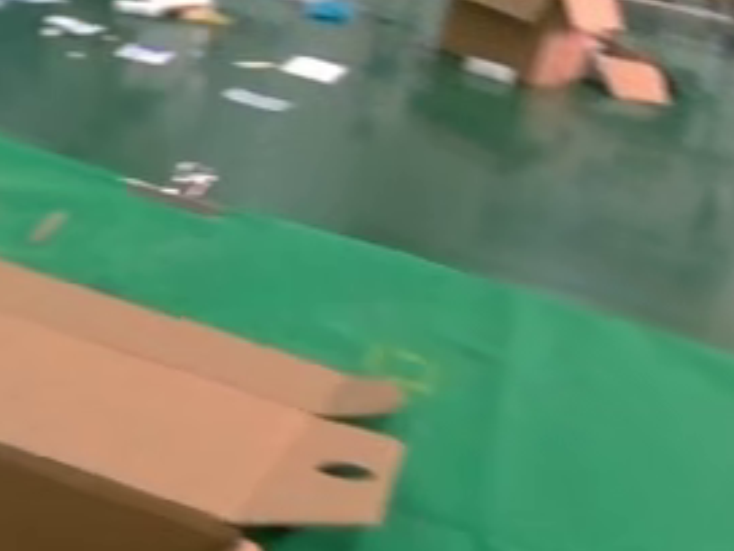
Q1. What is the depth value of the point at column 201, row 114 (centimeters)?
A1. Somewhere near 328.3 centimeters.

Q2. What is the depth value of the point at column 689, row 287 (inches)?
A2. That's 118.9 inches.

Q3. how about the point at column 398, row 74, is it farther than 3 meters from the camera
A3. yes

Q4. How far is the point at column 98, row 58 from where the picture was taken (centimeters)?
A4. Around 348.6 centimeters.

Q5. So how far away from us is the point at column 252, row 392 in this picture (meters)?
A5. Estimated at 0.539 meters.

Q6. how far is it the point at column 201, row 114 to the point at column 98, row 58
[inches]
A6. Straight line: 19.3 inches.

